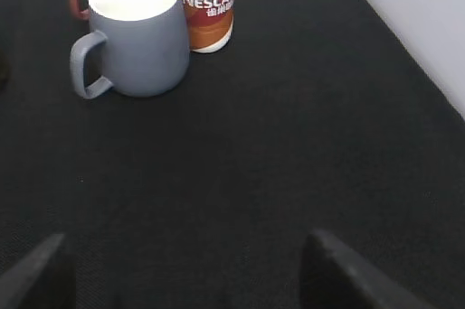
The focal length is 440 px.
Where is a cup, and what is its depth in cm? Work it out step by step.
Location: (138, 32)
Endpoints: (82, 37), (187, 32)
Apparent span = √((187 − 82)² + (37 − 32)²) = 105 px
Real span ≈ 8.1 cm
Depth = focal length × real span / apparent span = 440 × 8.1 / 105 = 33.9 cm
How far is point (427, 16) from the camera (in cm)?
37.3
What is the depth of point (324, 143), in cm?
32.2
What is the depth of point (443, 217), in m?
0.28
